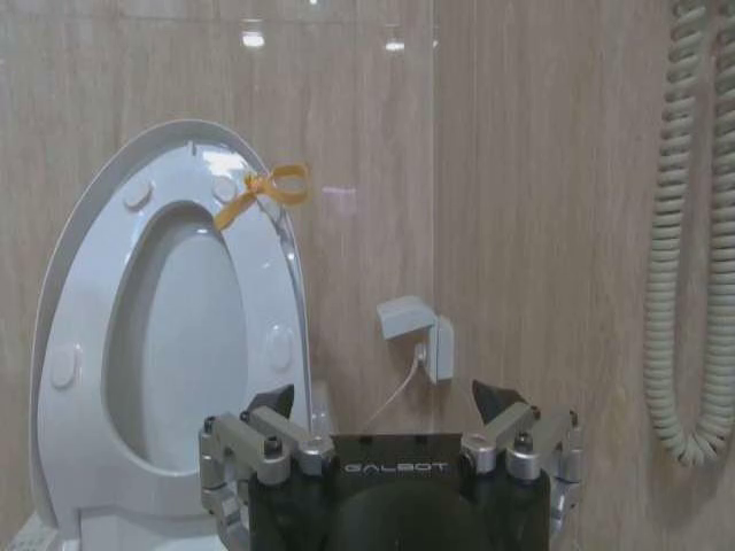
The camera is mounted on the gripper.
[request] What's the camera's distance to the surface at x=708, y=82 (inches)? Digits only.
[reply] 10.2
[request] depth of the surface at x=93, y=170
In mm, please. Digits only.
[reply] 793
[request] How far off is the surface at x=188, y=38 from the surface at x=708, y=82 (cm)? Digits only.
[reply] 88.0
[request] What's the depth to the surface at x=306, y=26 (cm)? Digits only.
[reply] 82.3
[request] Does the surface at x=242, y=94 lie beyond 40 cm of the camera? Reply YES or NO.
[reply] YES.
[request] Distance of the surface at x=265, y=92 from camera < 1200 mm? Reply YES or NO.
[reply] YES.
